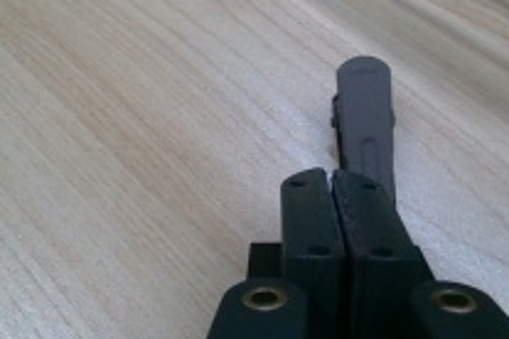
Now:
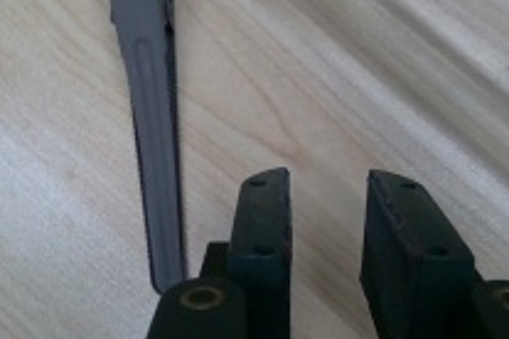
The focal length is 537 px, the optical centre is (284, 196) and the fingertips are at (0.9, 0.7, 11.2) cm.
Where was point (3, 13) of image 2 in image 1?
[206, 119]
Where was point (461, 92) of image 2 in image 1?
out of view
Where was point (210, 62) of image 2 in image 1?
[431, 175]
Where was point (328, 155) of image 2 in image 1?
out of view
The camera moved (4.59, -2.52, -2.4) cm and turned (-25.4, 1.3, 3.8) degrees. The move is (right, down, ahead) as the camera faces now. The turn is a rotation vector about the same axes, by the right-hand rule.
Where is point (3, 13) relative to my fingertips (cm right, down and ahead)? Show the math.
Match in image 1: (206, 119)
Lens distortion: small
Without the rotation = (206, 119) rotated by (25.4, -1.3, -3.8) degrees = (163, -154)
Parallax in y = -154 - 13 = -167 px
Pixels from centre = -154 - 196 = -350 px
Depth = (focal length * move down - pixels from centre * move ahead) / parallax = (537 * (-2.52) - (-350) * (-2.4)) / (-167) = (-1353.24 - 840) / (-167) = -2193.24 / (-167) = 13.1 cm
Right of the camera = (x - centre x) * depth / focal length = (3 - 284) * 13.1 / 537 = -6.9 cm
Down from the camera = (y - centre y) * depth / focal length = (13 - 196) * 13.1 / 537 = -4.5 cm
Offset = (right, down, depth) - fingertips = (-6.9, -4.5, 13.1) - (0.9, 0.7, 11.2) = (-7.8, -5.2, 1.9) cm
Between the fingers? no
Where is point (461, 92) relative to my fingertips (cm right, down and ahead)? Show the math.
Match in image 1: out of view, so can't triangulate
Depth by eye ≈ 12.8 cm
Right of the camera = (x - centre x) * depth / focal length = (461 - 284) * 12.8 / 537 = 4.2 cm
Down from the camera = (y - centre y) * depth / focal length = (92 - 196) * 12.8 / 537 = -2.5 cm
Offset = (right, down, depth) - fingertips = (4.2, -2.5, 12.8) - (0.9, 0.7, 11.2) = (3.3, -3.2, 1.6) cm
Between the fingers? no
